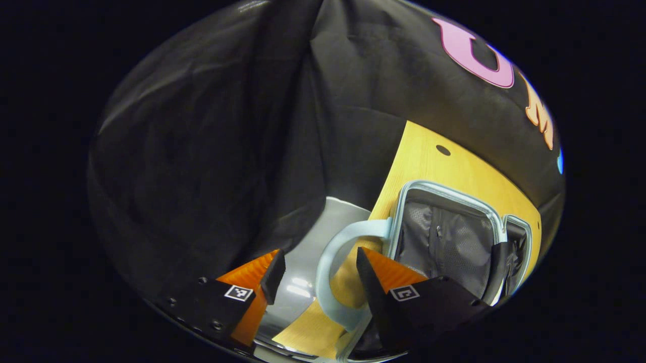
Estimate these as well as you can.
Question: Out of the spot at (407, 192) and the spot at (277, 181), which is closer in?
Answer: The spot at (407, 192).

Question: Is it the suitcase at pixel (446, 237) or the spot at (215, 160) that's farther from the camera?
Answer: The spot at (215, 160).

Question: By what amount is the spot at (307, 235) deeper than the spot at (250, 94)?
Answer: 48.1 centimeters.

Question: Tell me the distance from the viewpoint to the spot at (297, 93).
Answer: 41.6 centimeters.

